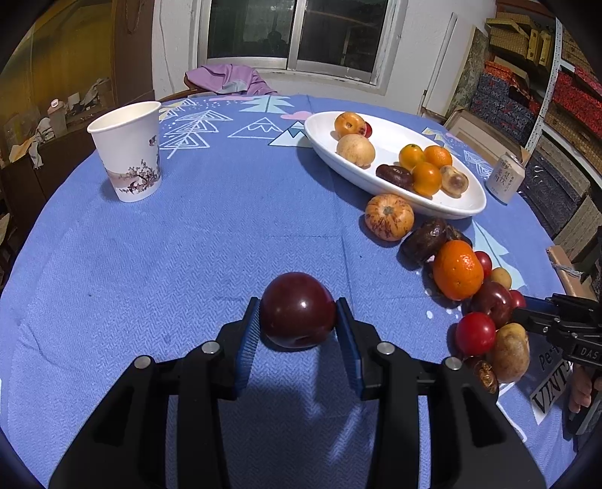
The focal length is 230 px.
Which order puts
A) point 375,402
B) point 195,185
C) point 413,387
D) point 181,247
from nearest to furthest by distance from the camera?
point 413,387
point 375,402
point 181,247
point 195,185

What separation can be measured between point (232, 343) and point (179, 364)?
2.3 centimetres

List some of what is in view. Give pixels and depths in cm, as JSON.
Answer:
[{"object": "purple cloth", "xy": [229, 77], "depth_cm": 77.9}, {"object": "paper cup", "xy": [128, 150], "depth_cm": 14.2}, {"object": "dark red plum", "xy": [297, 319], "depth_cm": 10.0}]

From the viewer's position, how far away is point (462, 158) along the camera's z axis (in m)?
0.408

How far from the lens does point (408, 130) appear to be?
33.3 cm

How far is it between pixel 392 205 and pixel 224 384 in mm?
166

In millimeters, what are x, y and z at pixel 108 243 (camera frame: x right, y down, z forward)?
(-153, -4, 142)

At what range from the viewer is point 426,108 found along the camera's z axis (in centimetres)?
116.8

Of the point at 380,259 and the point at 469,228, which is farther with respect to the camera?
the point at 469,228

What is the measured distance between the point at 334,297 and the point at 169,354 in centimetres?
10.6

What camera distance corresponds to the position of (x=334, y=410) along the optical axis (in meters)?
0.098

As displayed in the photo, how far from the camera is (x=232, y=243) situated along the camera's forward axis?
163 millimetres

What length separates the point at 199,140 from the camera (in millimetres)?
272

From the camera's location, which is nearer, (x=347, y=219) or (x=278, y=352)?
(x=278, y=352)

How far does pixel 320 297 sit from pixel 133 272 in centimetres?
12.8

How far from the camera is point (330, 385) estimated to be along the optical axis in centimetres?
10.8

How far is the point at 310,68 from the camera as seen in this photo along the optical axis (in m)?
1.080

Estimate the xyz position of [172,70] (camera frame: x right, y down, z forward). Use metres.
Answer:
(-0.692, -0.979, 0.851)
